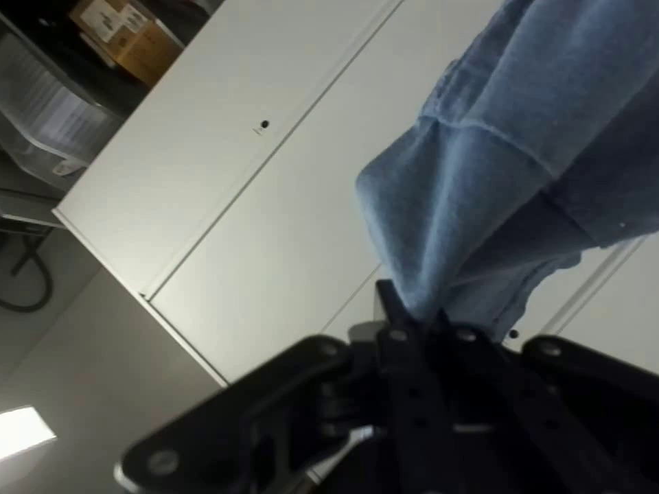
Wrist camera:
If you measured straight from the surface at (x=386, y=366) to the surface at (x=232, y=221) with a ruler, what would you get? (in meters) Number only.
1.43
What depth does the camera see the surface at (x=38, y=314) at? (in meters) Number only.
2.19
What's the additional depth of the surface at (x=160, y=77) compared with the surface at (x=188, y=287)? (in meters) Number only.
0.32
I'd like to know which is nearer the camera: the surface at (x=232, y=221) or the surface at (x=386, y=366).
surface at (x=386, y=366)
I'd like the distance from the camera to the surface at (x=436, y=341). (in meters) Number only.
0.14
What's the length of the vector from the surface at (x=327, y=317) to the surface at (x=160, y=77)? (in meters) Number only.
1.08
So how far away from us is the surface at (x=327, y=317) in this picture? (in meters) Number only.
1.42
